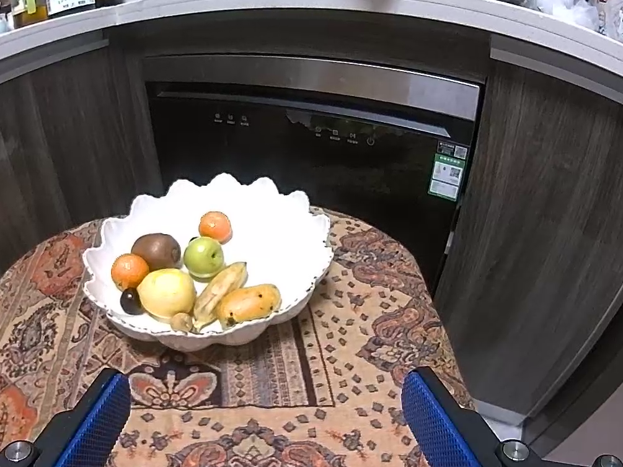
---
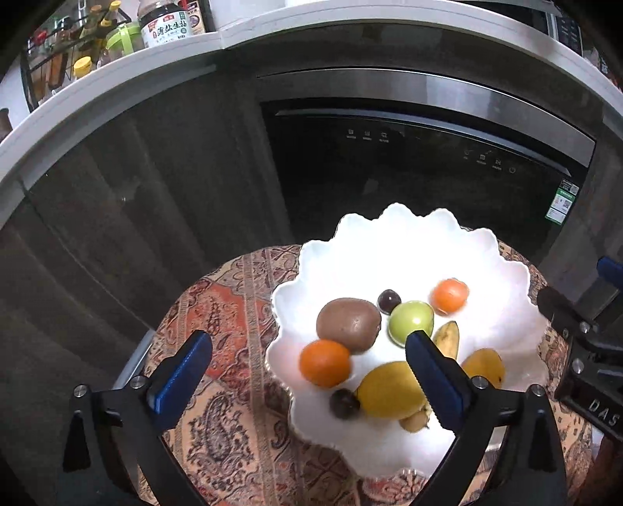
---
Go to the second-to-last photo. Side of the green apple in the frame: left.
